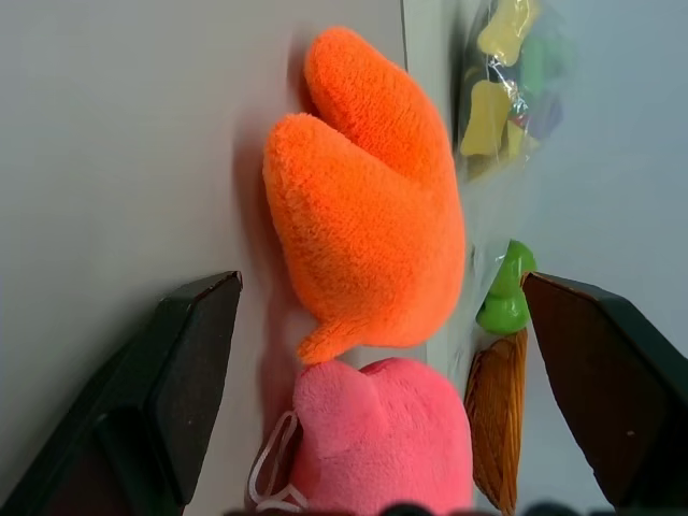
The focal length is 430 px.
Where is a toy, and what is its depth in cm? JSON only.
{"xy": [361, 187], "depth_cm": 10.9}
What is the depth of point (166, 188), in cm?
8.7
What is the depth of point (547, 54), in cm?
34.7
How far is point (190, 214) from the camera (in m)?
0.093
